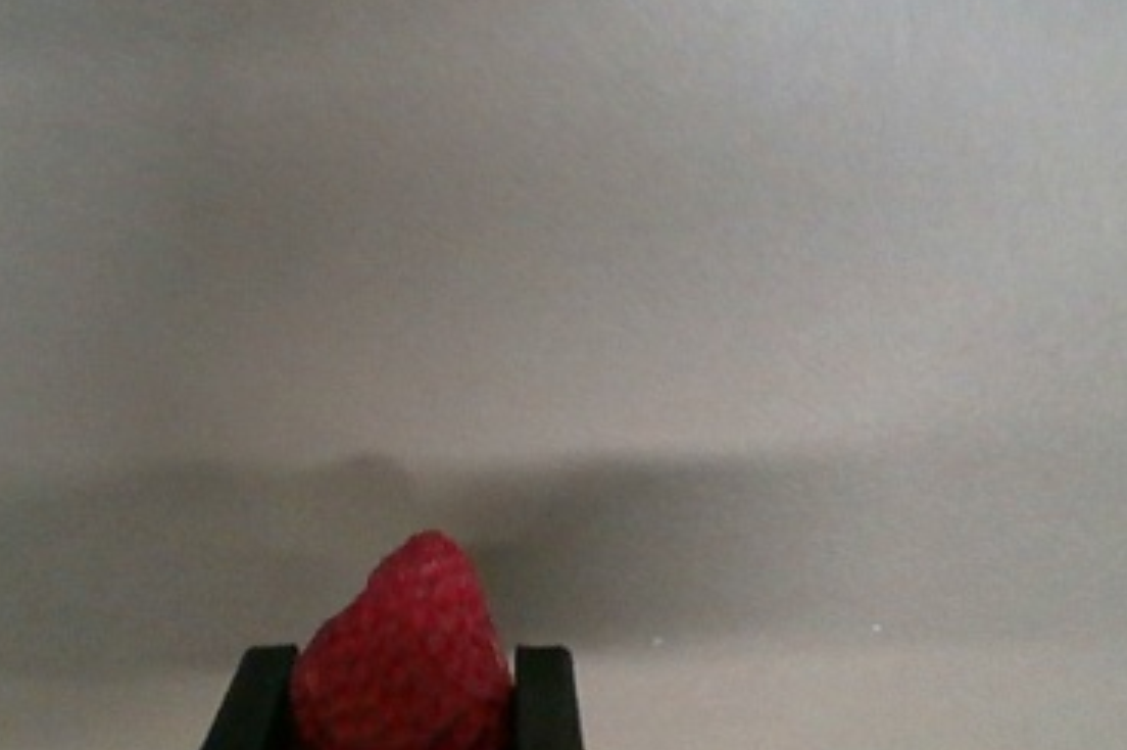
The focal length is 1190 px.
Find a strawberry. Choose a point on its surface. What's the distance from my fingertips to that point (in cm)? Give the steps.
Where the fingertips would meet: at (407, 711), depth ≈ 16.4 cm
Strawberry: at (405, 696), depth ≈ 13.6 cm
Ahead = object depth - fingertip depth = 13.6 - 16.4 = -2.8 cm
Right of the fingertips ≈ 0.2 cm
Down from the fingertips ≈ -1.2 cm
Straight-line distance = √(ahead² + right² + down²) = √((-2.8)² + 0.2² + (-1.2)²) = 3.1 cm
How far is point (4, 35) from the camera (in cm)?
14.9
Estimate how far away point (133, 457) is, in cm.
17.1
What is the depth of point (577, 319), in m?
0.164
